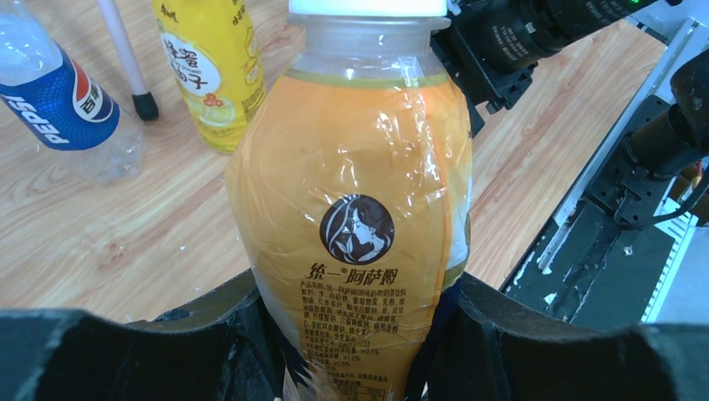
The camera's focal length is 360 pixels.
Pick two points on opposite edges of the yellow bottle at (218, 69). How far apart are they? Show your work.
Actual span ≈ 6.3 cm
Endpoints: (177, 80), (259, 60)
Span in the image = sqrt((259 - 177)^2 + (80 - 60)^2) = 84 px
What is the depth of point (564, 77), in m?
0.466
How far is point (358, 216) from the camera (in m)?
0.070
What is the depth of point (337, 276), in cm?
7.3
